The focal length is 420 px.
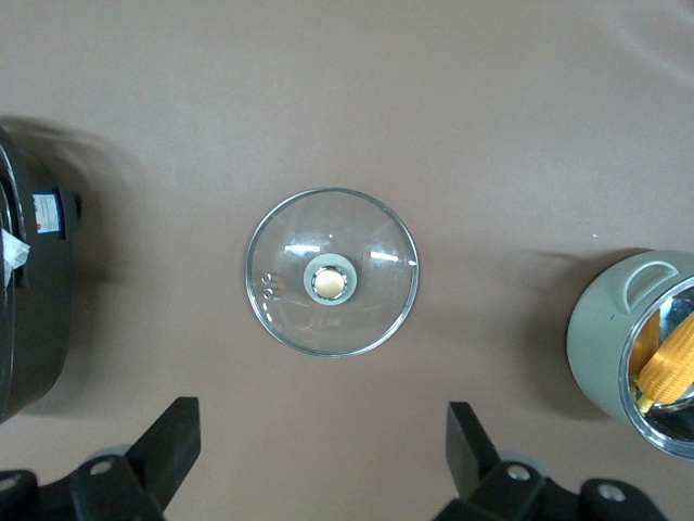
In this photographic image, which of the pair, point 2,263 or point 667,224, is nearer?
point 2,263

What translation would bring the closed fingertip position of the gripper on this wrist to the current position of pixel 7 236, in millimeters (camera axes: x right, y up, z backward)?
(-339, 92, -259)

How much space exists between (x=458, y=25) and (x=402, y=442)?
23.31 inches

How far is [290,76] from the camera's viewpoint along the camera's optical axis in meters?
0.55

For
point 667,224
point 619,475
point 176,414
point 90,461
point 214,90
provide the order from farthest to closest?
1. point 619,475
2. point 667,224
3. point 214,90
4. point 176,414
5. point 90,461

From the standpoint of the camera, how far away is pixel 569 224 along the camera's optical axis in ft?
1.93

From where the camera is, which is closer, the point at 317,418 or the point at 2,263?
the point at 2,263

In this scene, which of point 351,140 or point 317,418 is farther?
point 317,418

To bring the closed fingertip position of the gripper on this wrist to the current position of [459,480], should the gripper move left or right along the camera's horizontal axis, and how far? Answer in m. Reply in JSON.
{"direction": "right", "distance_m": 0.045}

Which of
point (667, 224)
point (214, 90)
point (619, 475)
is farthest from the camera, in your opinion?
point (619, 475)

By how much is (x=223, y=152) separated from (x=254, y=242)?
0.418 ft

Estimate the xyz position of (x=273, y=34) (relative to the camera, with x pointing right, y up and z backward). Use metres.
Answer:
(-0.100, 0.301, -0.544)

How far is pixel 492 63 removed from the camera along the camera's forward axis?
555 millimetres

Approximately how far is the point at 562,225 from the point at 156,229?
0.57m

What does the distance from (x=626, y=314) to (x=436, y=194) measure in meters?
0.27

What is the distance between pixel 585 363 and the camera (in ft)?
1.81

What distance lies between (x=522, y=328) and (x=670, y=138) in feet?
1.08

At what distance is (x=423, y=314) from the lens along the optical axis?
0.60m

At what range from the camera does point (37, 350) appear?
19.36 inches

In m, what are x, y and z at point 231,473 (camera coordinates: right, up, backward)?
(-0.181, -0.318, -0.637)

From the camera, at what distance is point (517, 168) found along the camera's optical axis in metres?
0.58

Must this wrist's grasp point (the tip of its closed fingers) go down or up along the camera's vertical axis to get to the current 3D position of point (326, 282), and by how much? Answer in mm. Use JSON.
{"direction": "up", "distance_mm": 40}

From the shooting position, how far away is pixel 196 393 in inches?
24.26

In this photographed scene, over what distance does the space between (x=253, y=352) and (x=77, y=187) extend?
1.082ft

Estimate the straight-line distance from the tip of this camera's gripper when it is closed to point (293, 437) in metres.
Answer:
0.51

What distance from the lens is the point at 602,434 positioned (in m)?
0.64

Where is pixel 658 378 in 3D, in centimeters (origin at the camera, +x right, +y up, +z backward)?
(39.0, -14.3, -52.7)
